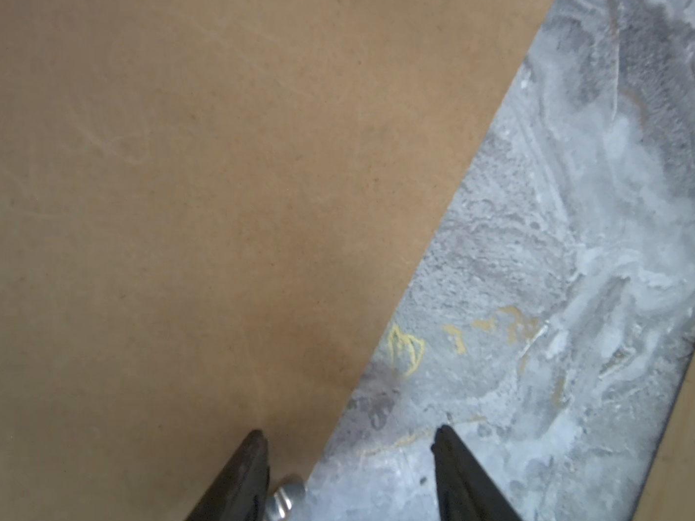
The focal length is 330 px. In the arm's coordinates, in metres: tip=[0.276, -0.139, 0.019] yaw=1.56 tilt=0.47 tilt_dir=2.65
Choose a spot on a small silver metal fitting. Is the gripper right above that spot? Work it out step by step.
Small silver metal fitting: at (284, 500)
Where the gripper would land: (338, 425)
Gap right in the image: about -0.018 m
Gap up in the image: about -0.021 m
Image right, in the arm's axes = (cos(yaw), sin(yaw)) = (cos(1.56), sin(1.56)) = (0.011, 1.000)
Image up, in the arm's axes = (-sin(yaw), cos(yaw)) = (-1.000, 0.011)
Move = gap right * image right + gap up * image up = -0.018 * (0.011, 1.000) + (-0.021) * (-1.000, 0.011) = (0.021, -0.018) m
Target = tip + move = (0.276, -0.139) + (0.021, -0.018) = (0.297, -0.157) m
Distance to move = sqrt(0.021^2 + (-0.018)^2) = 0.028 m
Lined up (within 0.02 m)? 0.028 >= 0.02, so no
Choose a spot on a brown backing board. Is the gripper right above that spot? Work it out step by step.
Brown backing board: at (118, 183)
Where the gripper would land: (338, 425)
Gap right in the image: about -0.060 m
Gap up in the image: about 0.069 m
Image right, in the arm's axes = (cos(yaw), sin(yaw)) = (cos(1.56), sin(1.56)) = (0.011, 1.000)
Image up, in the arm's axes = (-sin(yaw), cos(yaw)) = (-1.000, 0.011)
Move = gap right * image right + gap up * image up = -0.060 * (0.011, 1.000) + 0.069 * (-1.000, 0.011) = (-0.070, -0.059) m
Target = tip + move = (0.276, -0.139) + (-0.070, -0.059) = (0.206, -0.198) m
Distance to move = sqrt((-0.070)^2 + (-0.059)^2) = 0.092 m
Lined up (within 0.02 m)? 0.092 >= 0.02, so no
